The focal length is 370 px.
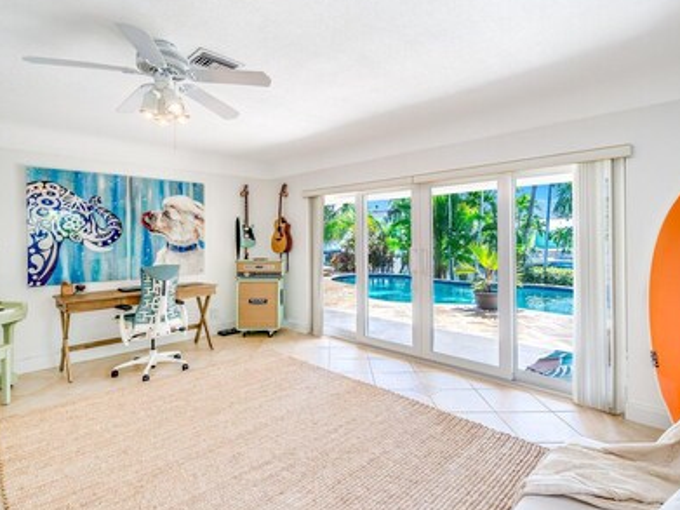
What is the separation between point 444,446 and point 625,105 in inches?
101

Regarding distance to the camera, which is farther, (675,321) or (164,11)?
(675,321)

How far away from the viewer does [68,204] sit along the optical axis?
3.76 metres

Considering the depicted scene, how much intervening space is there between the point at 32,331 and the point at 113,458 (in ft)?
7.25

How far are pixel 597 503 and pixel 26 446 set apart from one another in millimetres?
2977

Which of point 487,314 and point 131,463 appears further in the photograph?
point 487,314

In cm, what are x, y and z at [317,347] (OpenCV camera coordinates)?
(-26, 106, 443)

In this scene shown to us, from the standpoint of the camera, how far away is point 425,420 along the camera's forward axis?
2645 millimetres

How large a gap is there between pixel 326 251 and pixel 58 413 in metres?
3.08

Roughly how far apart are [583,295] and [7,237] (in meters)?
4.97

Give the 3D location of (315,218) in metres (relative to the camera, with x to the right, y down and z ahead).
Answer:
(-0.31, -0.51, 4.91)

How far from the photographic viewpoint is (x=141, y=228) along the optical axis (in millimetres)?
4242

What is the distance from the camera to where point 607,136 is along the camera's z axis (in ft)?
8.41

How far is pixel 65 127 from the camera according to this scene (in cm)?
348

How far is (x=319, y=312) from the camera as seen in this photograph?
495 cm

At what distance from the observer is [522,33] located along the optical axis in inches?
70.9

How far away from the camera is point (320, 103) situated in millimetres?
2823

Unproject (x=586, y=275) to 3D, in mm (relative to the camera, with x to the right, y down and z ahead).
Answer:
(1824, 139, 2718)

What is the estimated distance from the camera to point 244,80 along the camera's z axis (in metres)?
1.84

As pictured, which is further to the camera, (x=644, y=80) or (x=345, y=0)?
(x=644, y=80)

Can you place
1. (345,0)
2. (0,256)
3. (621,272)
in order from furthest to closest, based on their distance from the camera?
(0,256), (621,272), (345,0)

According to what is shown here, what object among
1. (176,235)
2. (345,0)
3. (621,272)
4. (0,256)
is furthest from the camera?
(176,235)

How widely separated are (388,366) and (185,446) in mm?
2016
